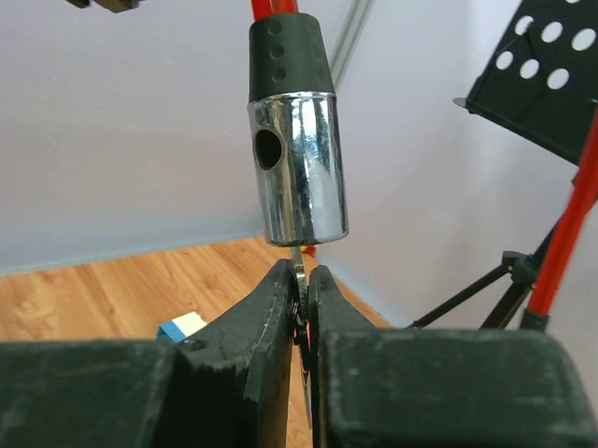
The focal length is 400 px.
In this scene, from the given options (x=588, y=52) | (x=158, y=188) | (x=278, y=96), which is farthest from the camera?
(x=158, y=188)

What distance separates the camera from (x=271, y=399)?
0.07m

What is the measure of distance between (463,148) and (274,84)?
660 millimetres

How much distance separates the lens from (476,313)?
690 mm

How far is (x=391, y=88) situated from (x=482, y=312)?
449 mm

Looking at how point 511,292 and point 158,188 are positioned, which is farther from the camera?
point 158,188

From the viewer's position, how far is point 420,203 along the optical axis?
748 millimetres

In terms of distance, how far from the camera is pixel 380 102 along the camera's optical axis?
31.00 inches

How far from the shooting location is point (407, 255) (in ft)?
2.54

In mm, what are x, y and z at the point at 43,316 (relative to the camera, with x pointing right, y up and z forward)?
(-330, -120, 531)

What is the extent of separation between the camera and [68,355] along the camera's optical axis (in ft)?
0.11

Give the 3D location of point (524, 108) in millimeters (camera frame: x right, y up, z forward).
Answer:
(258, 132, 443)

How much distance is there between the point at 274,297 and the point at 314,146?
0.133 feet

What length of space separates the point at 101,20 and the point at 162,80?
11.6cm

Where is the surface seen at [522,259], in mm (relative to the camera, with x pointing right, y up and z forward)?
(251, -39, 437)

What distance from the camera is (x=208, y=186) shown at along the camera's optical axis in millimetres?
802

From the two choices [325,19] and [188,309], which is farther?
[325,19]

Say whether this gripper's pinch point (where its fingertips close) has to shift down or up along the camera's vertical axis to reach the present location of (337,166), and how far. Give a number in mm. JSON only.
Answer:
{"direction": "up", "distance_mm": 32}

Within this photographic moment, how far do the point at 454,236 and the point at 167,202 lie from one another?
1.738 feet

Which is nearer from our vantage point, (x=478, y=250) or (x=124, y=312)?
(x=124, y=312)

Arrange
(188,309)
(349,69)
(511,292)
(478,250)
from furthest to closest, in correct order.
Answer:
(349,69)
(478,250)
(188,309)
(511,292)

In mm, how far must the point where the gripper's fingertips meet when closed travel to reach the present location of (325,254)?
768

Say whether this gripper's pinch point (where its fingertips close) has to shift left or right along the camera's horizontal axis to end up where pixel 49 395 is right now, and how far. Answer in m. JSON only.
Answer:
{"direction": "left", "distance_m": 0.021}

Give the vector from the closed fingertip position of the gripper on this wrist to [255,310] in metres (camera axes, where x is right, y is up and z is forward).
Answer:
(-0.012, -0.003, -0.053)

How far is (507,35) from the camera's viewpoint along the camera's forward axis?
48.6 cm

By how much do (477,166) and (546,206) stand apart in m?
0.12

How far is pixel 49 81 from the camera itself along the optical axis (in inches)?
20.84
